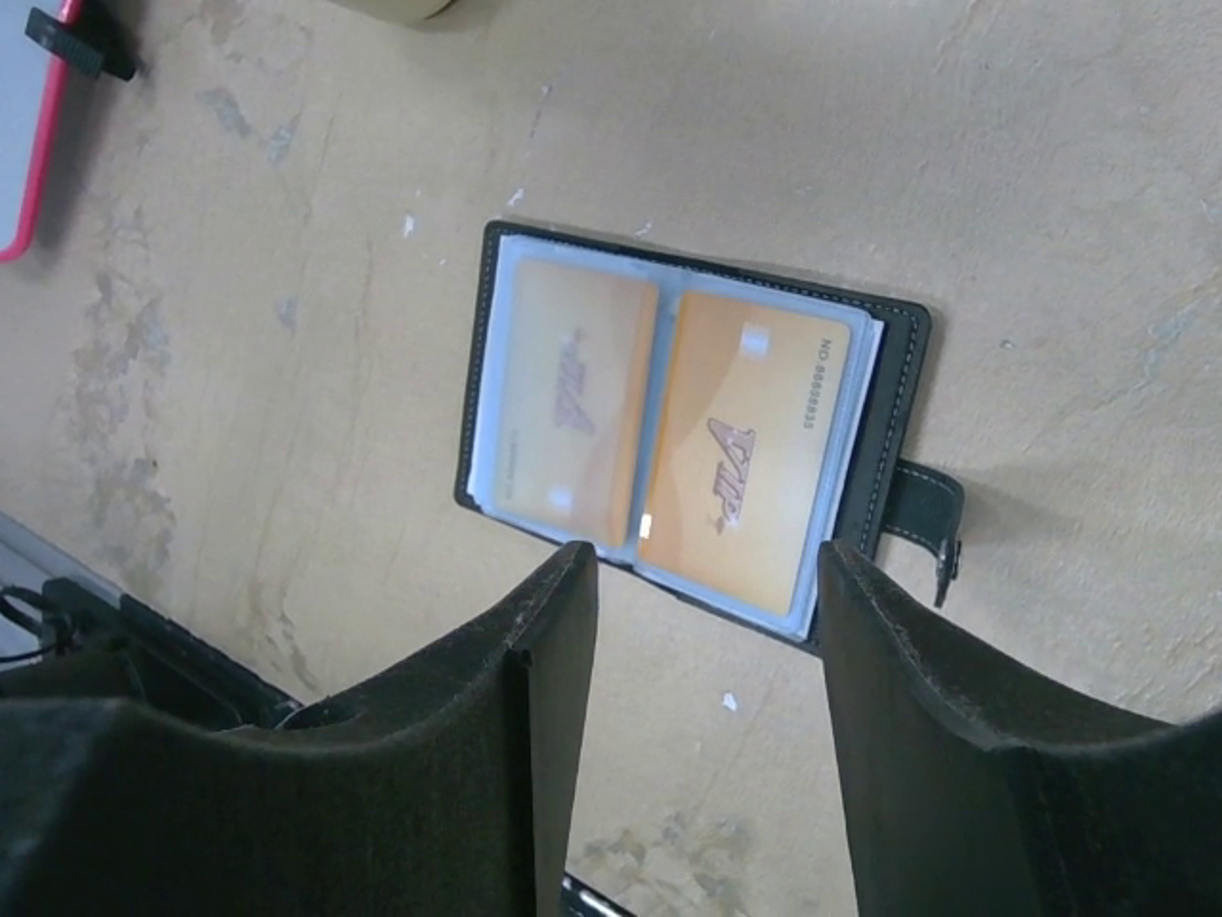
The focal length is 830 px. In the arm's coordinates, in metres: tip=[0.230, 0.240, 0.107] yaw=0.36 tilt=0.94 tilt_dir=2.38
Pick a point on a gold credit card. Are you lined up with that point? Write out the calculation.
Gold credit card: at (757, 354)
Spot straight below the gripper: (874, 504)
Offset right in the image ≈ -0.035 m
Offset up in the image ≈ 0.041 m
Image right, in the arm's axes = (cos(yaw), sin(yaw)) = (cos(0.36), sin(0.36)) = (0.936, 0.352)
Image up, in the arm's axes = (-sin(yaw), cos(yaw)) = (-0.352, 0.936)
Move = offset right × image right + offset up × image up = -0.035 × (0.936, 0.352) + 0.041 × (-0.352, 0.936) = (-0.047, 0.026) m
Goal = tip + move = (0.230, 0.240) + (-0.047, 0.026) = (0.183, 0.266) m
Length of the move = √((-0.047)² + 0.026²) = 0.054 m
Lined up (within 0.02 m)? 0.054 ≥ 0.02, so no
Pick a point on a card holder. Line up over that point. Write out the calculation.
Card holder: at (695, 386)
Spot straight below the gripper: (874, 504)
Offset right in the image ≈ -0.055 m
Offset up in the image ≈ 0.032 m
Image right, in the arm's axes = (cos(yaw), sin(yaw)) = (cos(0.36), sin(0.36)) = (0.936, 0.352)
Image up, in the arm's axes = (-sin(yaw), cos(yaw)) = (-0.352, 0.936)
Move = offset right × image right + offset up × image up = -0.055 × (0.936, 0.352) + 0.032 × (-0.352, 0.936) = (-0.063, 0.011) m
Goal = tip + move = (0.230, 0.240) + (-0.063, 0.011) = (0.167, 0.251) m
Length of the move = √((-0.063)² + 0.011²) = 0.064 m
Lined up already (within 0.02 m)? 0.064 ≥ 0.02, so no
